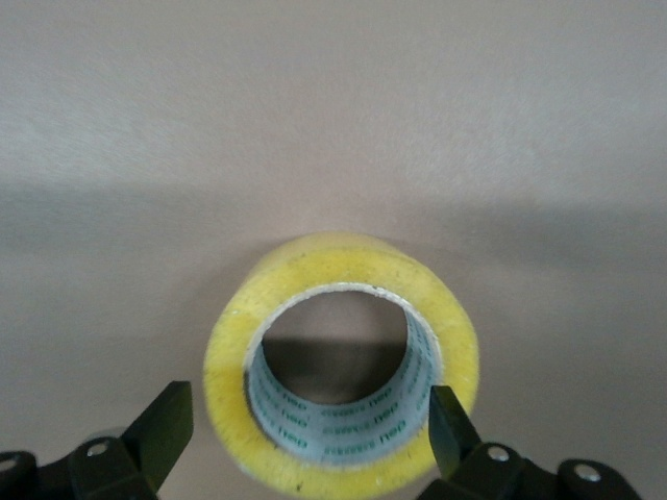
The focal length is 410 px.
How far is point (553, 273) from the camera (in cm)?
20.5
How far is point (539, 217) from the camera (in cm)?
20.0
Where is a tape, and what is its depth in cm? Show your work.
Location: (360, 448)
Opposite edges: (264, 481), (414, 259)
Size in the image = √((414 - 264)² + (481 - 259)²) = 268 px
Actual size ≈ 10.7 cm
Distance from the camera = focal length · actual size / size in the image = 410 · 10.7 / 268 = 16.4 cm
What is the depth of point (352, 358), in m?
0.204
